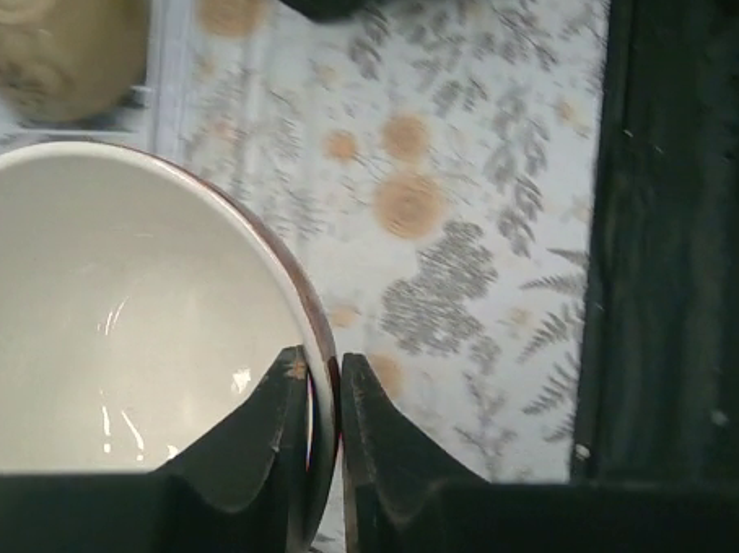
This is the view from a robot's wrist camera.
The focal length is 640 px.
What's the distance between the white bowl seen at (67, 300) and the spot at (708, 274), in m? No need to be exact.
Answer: 0.35 m.
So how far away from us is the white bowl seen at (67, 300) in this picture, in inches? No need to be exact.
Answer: 7 in.
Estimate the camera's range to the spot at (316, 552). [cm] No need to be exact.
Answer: 35 cm.
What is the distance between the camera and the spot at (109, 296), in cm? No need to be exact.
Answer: 18 cm.
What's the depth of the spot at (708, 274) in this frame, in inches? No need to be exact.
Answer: 15 in.
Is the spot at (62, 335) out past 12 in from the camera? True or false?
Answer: False.
